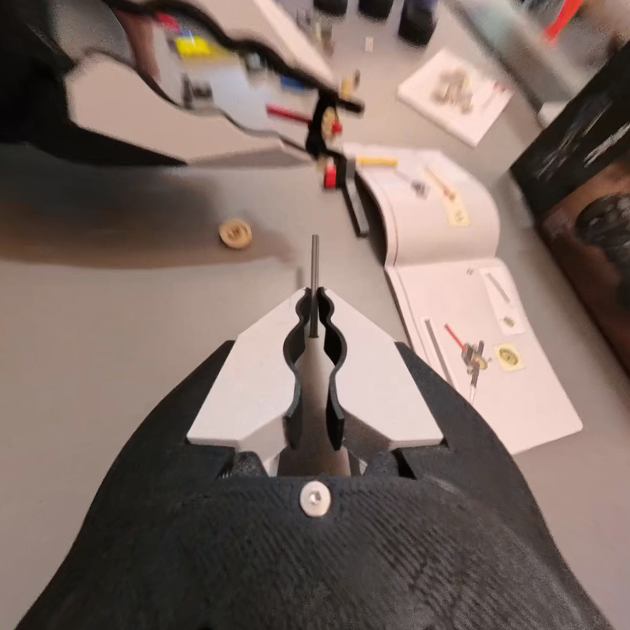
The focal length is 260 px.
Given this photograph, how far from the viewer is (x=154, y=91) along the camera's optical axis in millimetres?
104

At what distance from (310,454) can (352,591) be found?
10.6 centimetres

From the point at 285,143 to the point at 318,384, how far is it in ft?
0.415

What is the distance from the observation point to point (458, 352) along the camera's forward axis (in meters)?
0.181

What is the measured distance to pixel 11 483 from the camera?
11.3cm

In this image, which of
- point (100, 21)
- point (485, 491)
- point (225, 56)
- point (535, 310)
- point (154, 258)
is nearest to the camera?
point (485, 491)

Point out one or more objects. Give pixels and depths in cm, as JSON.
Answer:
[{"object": "loose round tan gear disc", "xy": [235, 233], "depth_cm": 18.0}, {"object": "thin dark grey axle rod", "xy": [314, 269], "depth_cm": 15.5}, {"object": "grey table", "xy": [102, 341], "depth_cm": 14.1}, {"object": "open white instruction booklet", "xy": [484, 358], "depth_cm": 18.3}]

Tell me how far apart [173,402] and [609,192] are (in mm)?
309

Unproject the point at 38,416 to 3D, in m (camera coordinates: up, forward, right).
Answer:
(-0.047, 0.123, -0.129)

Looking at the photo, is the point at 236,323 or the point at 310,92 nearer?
the point at 236,323

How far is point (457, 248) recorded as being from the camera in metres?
0.207

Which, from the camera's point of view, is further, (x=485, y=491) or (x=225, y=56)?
(x=225, y=56)

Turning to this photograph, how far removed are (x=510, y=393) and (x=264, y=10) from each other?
0.779ft

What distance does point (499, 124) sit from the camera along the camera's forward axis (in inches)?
12.15

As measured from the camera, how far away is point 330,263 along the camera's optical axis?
189 mm

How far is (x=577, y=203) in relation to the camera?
0.707 feet

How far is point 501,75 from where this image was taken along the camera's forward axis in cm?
35.4

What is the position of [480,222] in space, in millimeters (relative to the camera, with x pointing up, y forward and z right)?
(73, 209, 130)
